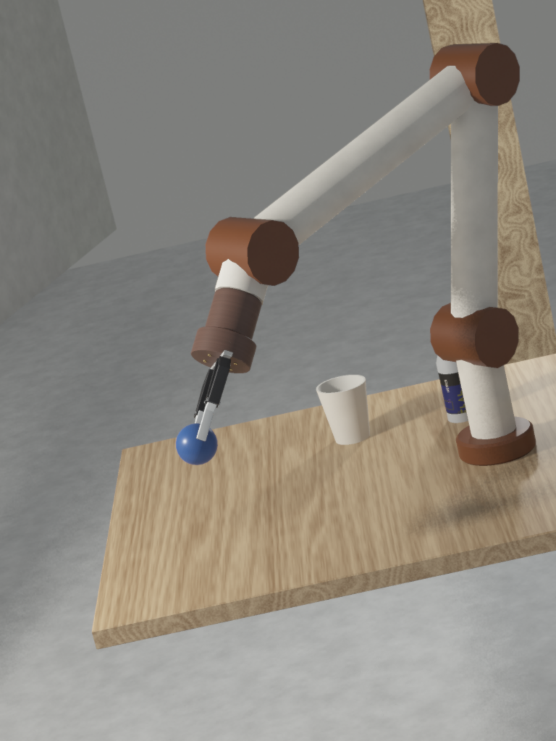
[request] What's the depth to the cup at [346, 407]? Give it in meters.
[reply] Around 3.1 m
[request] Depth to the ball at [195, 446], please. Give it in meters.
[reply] Around 2.6 m
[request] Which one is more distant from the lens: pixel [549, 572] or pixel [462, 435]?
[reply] Pixel [549, 572]
